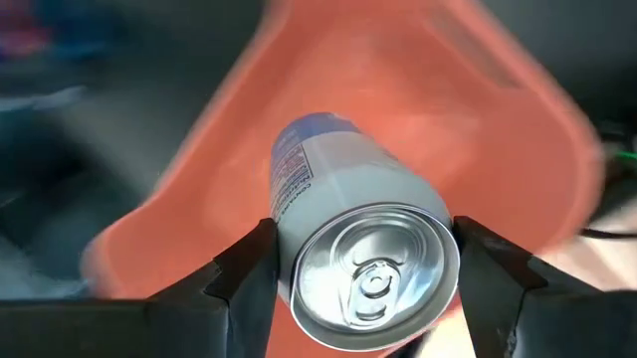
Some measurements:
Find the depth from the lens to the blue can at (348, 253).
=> 9.3 cm.
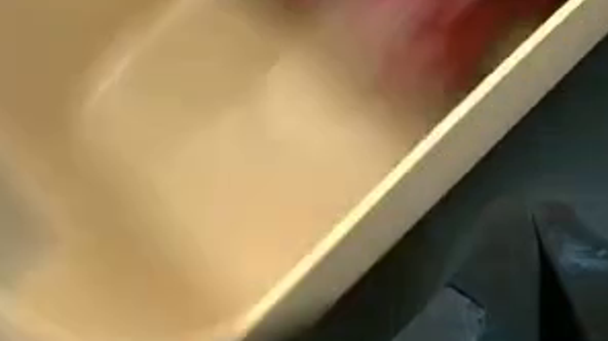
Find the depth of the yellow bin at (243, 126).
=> 28.8 cm.
